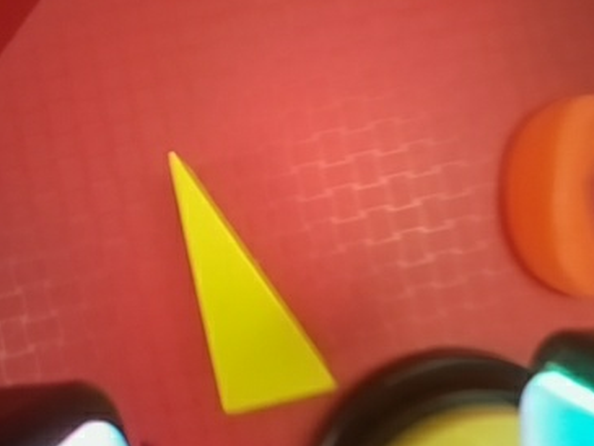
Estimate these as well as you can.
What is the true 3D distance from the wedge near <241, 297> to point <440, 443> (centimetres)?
5.6 centimetres
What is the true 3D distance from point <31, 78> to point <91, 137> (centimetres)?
2.4 centimetres
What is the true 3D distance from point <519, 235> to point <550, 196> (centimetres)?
1.5 centimetres
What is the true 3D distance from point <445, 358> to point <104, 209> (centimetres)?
10.2 centimetres
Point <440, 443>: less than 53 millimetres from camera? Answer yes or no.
No
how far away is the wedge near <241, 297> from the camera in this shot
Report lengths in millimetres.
122 millimetres
